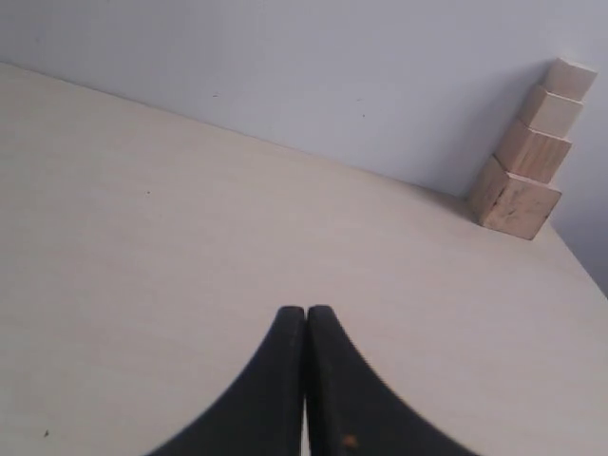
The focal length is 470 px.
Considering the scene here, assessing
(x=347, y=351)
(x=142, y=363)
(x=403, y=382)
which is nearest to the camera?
(x=347, y=351)

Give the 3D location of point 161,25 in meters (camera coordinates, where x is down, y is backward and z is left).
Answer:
(-0.229, -0.586, 0.174)

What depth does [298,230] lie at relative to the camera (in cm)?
50.2

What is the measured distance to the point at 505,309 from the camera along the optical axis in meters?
0.492

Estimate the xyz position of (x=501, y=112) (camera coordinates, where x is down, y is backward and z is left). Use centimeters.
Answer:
(-12.8, -62.0, -26.1)

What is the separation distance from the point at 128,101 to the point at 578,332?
611 mm

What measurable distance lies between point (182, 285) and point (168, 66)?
34.4 centimetres

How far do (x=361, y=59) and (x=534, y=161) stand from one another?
25.4 cm

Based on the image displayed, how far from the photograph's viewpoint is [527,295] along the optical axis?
1.723ft

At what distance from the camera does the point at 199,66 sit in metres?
0.610

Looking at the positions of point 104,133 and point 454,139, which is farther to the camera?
point 454,139

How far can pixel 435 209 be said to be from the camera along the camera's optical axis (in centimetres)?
64.1

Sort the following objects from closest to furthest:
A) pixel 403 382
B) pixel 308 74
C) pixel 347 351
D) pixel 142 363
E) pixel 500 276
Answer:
pixel 347 351 → pixel 142 363 → pixel 403 382 → pixel 500 276 → pixel 308 74

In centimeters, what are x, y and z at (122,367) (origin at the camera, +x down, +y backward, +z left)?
(10.4, -31.1, 11.9)

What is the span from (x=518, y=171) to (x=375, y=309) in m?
0.304

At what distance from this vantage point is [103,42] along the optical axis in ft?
1.977

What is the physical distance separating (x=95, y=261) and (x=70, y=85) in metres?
0.353

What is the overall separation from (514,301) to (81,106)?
560mm

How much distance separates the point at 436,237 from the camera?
575mm

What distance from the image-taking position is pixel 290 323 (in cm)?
10.3

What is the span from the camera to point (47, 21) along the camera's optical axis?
592 mm

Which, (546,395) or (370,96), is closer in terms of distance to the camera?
(546,395)

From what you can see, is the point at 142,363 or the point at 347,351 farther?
the point at 142,363
